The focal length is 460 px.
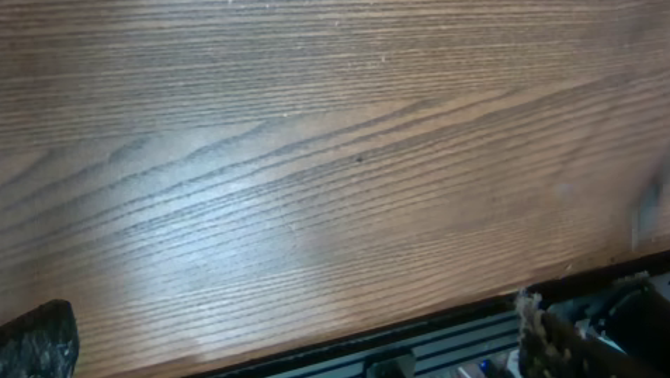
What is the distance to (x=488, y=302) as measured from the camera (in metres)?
0.43

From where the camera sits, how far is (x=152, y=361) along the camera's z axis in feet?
1.10

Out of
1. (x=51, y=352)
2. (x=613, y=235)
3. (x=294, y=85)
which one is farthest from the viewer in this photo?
(x=613, y=235)

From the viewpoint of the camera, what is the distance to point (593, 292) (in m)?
0.44

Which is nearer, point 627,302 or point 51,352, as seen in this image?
point 51,352

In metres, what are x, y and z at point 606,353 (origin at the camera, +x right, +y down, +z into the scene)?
(0.043, 0.026, 0.077)

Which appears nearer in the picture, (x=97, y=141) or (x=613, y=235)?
(x=97, y=141)

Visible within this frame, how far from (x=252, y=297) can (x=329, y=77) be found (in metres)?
0.17

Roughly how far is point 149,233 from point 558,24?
0.30m

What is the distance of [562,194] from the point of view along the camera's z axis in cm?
39.7

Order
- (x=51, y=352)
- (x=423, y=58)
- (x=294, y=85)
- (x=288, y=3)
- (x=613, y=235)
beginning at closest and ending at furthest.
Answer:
(x=51, y=352) → (x=288, y=3) → (x=294, y=85) → (x=423, y=58) → (x=613, y=235)

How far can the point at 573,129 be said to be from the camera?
14.32 inches

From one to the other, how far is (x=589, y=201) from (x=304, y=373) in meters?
0.28

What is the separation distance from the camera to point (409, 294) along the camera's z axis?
15.51 inches

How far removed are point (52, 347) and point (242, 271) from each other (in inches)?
9.41

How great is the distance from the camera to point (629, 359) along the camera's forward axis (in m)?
0.08

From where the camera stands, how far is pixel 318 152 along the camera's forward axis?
29.4 cm

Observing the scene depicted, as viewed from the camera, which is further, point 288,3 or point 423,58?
point 423,58

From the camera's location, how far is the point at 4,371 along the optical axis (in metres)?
0.07

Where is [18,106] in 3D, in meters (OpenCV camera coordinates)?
(-0.161, -0.042, 0.219)

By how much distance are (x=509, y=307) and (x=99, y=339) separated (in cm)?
34.3

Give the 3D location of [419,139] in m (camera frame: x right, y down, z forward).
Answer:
(0.057, -0.034, 0.317)

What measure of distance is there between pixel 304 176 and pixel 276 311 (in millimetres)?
117
